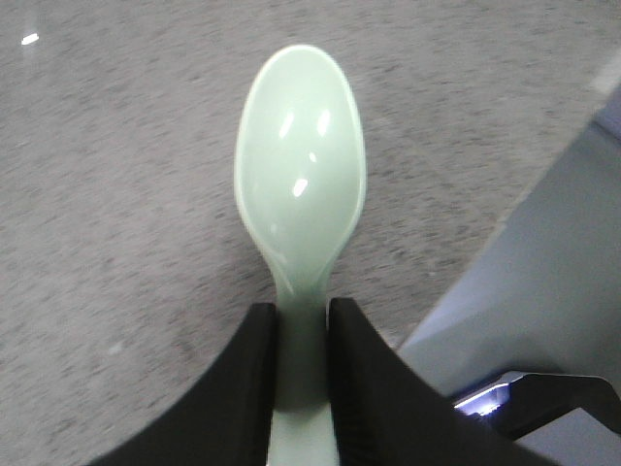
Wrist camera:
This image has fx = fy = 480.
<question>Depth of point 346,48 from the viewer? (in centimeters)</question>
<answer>About 31.9 cm from the camera.</answer>
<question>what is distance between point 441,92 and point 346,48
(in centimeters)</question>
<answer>approx 6.9 cm</answer>
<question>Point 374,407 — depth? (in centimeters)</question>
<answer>Roughly 7.3 cm from the viewpoint.</answer>
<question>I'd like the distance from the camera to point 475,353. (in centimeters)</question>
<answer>100.9 cm, roughly.</answer>
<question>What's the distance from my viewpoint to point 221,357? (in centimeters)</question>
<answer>It's 8.9 cm away.</answer>
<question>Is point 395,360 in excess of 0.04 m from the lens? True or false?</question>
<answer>true</answer>
